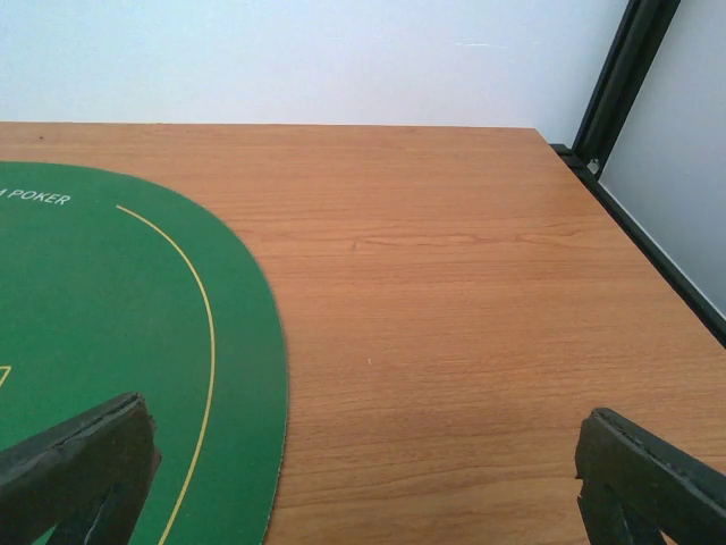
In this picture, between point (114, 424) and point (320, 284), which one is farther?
point (320, 284)

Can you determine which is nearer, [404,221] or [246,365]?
[246,365]

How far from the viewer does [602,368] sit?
9.35 inches

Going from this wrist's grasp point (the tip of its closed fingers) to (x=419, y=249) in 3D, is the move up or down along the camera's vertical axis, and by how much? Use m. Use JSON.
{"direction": "up", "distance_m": 0.049}

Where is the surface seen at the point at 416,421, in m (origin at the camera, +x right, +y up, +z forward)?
(0.025, -0.070, 0.208)

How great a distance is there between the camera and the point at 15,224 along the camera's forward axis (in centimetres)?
30.4

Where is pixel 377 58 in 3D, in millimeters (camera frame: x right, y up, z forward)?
(12, 198, 411)

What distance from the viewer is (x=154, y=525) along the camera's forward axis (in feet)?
0.550

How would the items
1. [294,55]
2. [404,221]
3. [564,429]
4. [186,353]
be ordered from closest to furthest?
[564,429], [186,353], [404,221], [294,55]

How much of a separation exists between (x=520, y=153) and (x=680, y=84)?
138 millimetres

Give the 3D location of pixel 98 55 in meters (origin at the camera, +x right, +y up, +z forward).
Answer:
(-0.237, 0.193, 0.392)

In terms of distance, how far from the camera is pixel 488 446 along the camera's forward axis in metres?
0.200

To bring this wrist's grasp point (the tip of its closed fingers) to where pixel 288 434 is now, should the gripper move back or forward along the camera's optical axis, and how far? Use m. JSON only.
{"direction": "forward", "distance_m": 0.104}

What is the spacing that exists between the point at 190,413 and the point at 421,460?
0.107m

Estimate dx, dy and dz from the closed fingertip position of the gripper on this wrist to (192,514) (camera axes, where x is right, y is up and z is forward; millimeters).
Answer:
(-68, -61, 76)

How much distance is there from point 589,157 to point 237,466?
468 mm

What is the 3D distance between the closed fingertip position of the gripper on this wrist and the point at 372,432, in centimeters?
11.4

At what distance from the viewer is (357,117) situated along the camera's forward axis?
0.452 m

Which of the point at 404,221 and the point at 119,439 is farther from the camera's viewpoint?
the point at 404,221

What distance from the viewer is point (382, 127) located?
45.5cm

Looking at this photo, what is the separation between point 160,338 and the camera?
0.236m

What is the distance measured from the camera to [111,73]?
15.89 inches

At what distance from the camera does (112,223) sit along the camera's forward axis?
12.26 inches

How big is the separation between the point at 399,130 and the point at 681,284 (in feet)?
0.944

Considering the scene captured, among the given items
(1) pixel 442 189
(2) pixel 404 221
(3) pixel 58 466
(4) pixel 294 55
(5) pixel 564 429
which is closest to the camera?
(3) pixel 58 466

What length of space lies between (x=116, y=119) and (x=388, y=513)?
17.22 inches

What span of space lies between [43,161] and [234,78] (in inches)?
7.03
